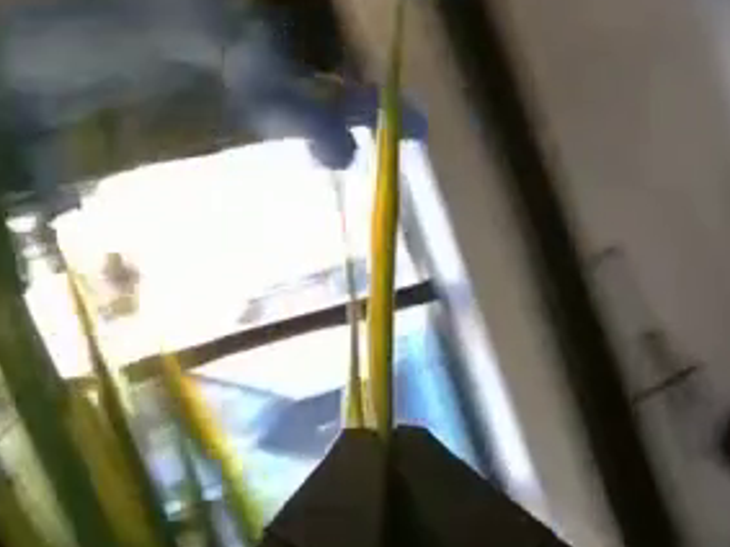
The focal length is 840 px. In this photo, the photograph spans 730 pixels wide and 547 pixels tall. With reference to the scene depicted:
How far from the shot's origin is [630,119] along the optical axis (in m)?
2.986

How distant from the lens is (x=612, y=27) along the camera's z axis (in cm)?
299.9

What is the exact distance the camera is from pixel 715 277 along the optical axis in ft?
9.524

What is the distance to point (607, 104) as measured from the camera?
300.3cm

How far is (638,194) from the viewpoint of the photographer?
9.765 feet

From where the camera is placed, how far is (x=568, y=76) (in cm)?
303.8

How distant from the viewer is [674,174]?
294.6cm

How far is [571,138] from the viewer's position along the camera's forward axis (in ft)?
9.970

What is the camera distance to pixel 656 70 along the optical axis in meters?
2.962
